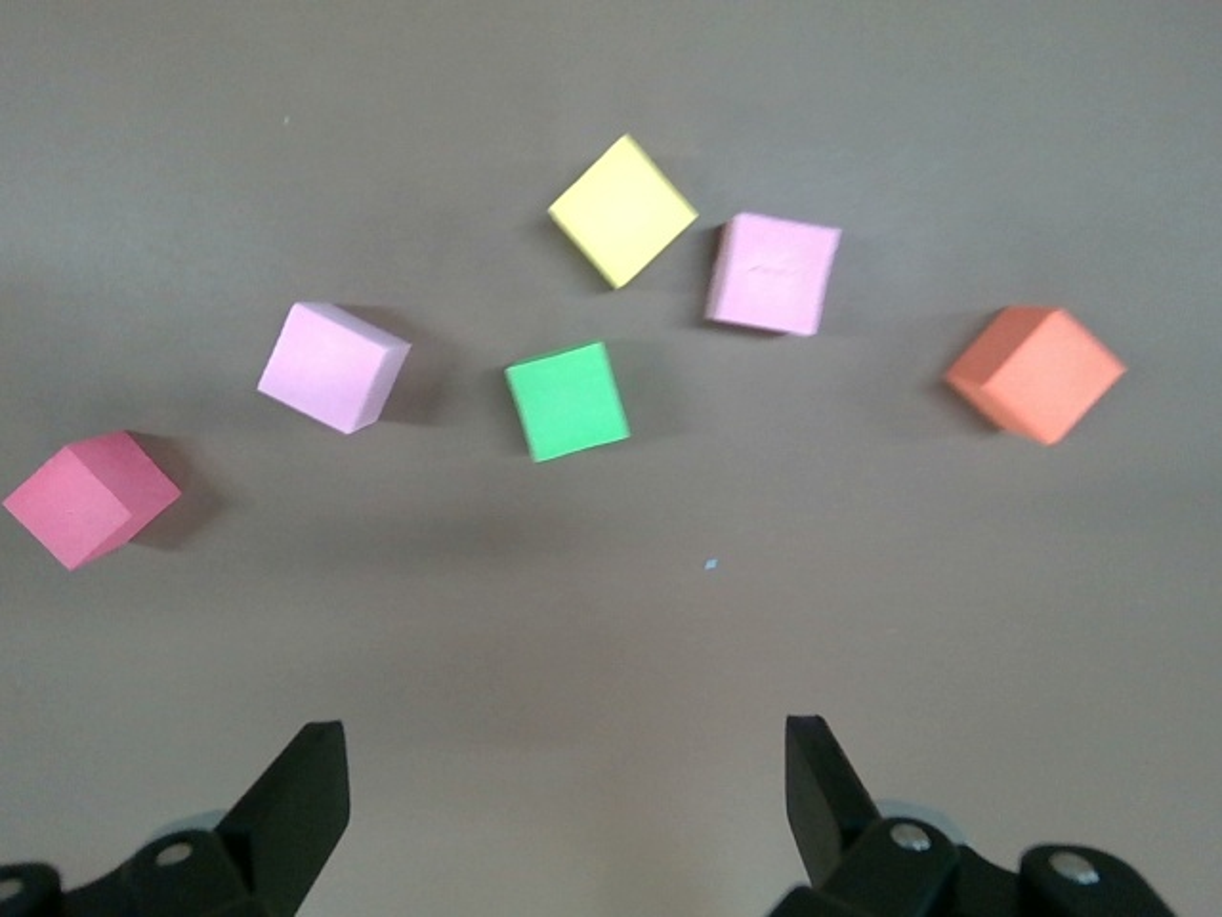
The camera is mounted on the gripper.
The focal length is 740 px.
A curtain drawn sideways across the camera's view hides the pale pink block at (774, 262) sooner than the green block at (566, 392). Was it drawn from the left or right?

Right

Suppose the picture is mirrored top-to-bottom. Is the green block at (566, 392) then to the right or left of the pale pink block at (774, 262)?

Left

